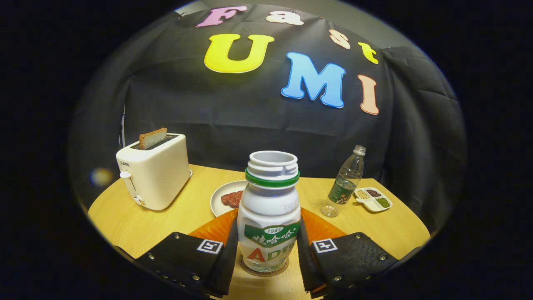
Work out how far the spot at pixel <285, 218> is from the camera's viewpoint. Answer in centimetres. 9.2 centimetres
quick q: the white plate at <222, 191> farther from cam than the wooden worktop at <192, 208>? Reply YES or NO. YES
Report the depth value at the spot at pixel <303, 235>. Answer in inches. 3.3 inches
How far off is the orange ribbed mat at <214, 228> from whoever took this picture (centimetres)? 9.0 centimetres
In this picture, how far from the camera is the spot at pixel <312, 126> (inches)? 23.8 inches
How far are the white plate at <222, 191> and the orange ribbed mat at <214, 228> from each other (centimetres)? 28.9 centimetres
